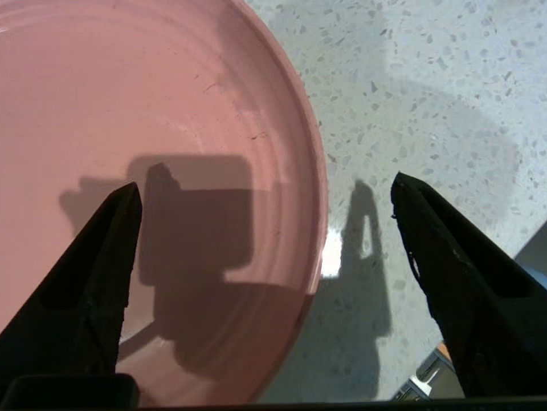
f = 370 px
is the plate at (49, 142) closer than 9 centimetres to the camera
no
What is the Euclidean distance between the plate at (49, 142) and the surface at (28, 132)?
~1.1 centimetres
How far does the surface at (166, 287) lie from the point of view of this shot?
~15.3 centimetres
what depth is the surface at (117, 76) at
~16.5 centimetres
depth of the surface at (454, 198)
~15.8 centimetres
